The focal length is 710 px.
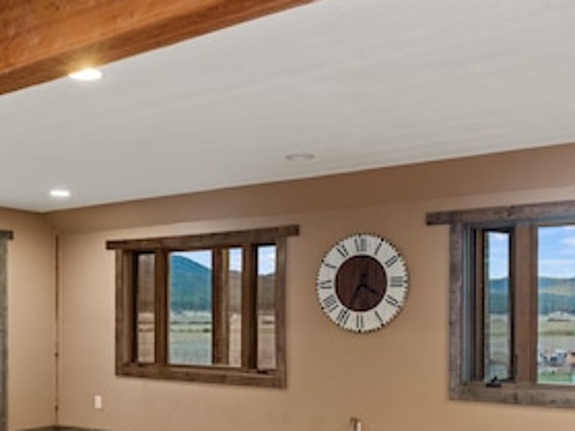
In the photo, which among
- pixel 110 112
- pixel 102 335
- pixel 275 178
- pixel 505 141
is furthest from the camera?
pixel 102 335

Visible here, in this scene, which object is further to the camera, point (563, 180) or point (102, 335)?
point (102, 335)

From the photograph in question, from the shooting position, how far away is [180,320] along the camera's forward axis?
23.0 ft

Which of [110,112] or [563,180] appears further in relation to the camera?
[563,180]

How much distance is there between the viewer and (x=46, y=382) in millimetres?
7332

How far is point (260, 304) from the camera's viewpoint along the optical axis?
655 cm

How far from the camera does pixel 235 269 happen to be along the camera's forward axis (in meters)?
6.73

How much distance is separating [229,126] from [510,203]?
221 cm

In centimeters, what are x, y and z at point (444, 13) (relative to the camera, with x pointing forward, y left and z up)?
(276, -55, 72)

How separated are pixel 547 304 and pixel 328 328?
1.74 metres

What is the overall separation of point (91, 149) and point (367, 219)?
2308mm

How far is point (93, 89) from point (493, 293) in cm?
363

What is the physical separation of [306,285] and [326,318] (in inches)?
13.5

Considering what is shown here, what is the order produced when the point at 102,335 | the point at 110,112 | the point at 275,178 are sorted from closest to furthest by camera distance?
the point at 110,112 → the point at 275,178 → the point at 102,335

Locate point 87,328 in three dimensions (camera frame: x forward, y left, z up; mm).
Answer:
(7310, 2122, -1196)

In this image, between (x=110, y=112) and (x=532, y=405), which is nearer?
(x=110, y=112)

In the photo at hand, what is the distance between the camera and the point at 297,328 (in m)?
6.11

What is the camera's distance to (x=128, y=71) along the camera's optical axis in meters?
3.25

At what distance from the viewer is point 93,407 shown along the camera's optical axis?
717 cm

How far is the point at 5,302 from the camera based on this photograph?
6965 millimetres

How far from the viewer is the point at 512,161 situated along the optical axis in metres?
5.11

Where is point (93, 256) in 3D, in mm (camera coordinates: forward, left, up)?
(7339, 2041, -432)

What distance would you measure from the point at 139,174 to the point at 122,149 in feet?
2.71
